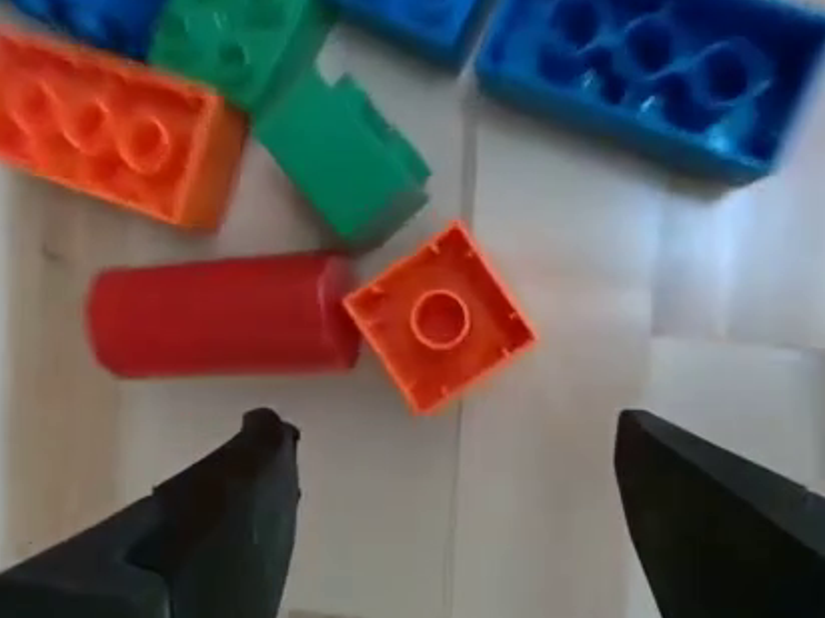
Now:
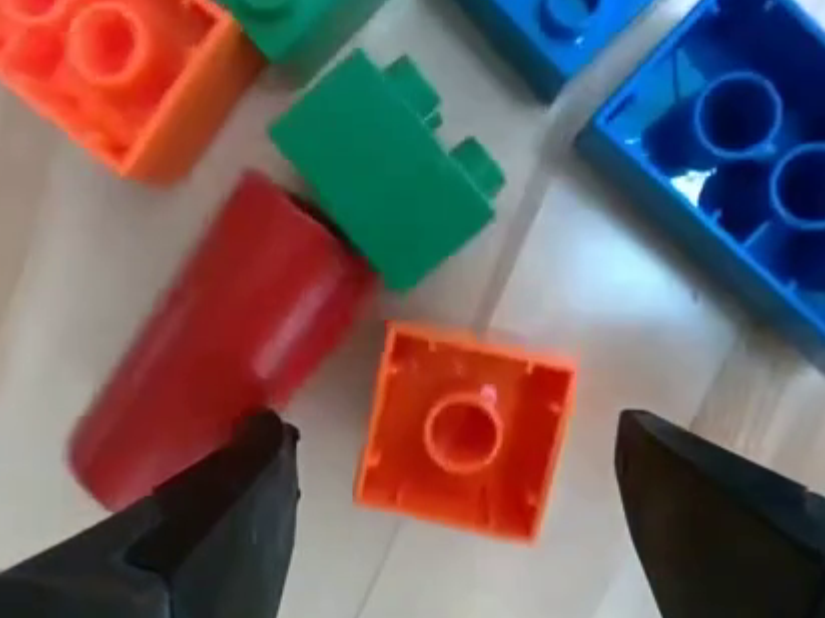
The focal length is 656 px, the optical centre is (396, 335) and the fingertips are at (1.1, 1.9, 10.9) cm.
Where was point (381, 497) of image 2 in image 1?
[432, 398]
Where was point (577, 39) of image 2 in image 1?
[446, 18]
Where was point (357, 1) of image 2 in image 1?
[299, 51]
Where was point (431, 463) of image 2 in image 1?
[439, 351]
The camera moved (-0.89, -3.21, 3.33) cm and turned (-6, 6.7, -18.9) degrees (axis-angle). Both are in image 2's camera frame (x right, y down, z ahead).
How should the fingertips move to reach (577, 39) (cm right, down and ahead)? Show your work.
Match in image 1: (446, 18)
Lens distortion: small
Corrected for the turn = (446, 18) rotated by (6, -6.7, 18.9) degrees = (487, -43)
Parallax in x = 487 − 577 = -90 px
Pixels from centre = 487 − 396 = 91 px
Depth = (focal length × move right − pixels from centre × move ahead) / parallax = (656 × (-0.89) − 91 × 3.33) / (-90) = (-583.84 − 303.03) / (-90) = -886.87 / (-90) = 9.9 cm
Right of the camera = (x − centre x) × depth / focal length = (577 − 396) × 9.9 / 656 = 2.7 cm
Down from the camera = (y − centre y) × depth / focal length = (39 − 335) × 9.9 / 656 = -4.5 cm
From the fingertips = (right, down, depth) − fingertips = (2.7, -4.5, 9.9) − (1.1, 1.9, 10.9) = (1.6, -6.4, -1.0) cm
If I closed now, would that point be between the fingertips? no
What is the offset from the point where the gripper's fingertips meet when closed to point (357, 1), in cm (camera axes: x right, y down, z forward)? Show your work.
Match in image 1: (299, 51)
Lens distortion: small
Corrected for the turn = (299, 51) rotated by (6, -6.7, 18.9) degrees = (330, -70)
Parallax in y = -70 − 1 = -71 px
Pixels from centre = -70 − 335 = -405 px
Depth = (focal length × move down − pixels from centre × move ahead) / parallax = (656 × (-3.21) − (-405) × 3.33) / (-71) = (-2105.76 − (-1348.65)) / (-71) = -757.11 / (-71) = 10.7 cm
Right of the camera = (x − centre x) × depth / focal length = (357 − 396) × 10.7 / 656 = -0.6 cm
Down from the camera = (y − centre y) × depth / focal length = (1 − 335) × 10.7 / 656 = -5.4 cm
From the fingertips = (right, down, depth) − fingertips = (-0.6, -5.4, 10.7) − (1.1, 1.9, 10.9) = (-1.7, -7.3, -0.2) cm
If I closed now, would that point be between the fingertips? no
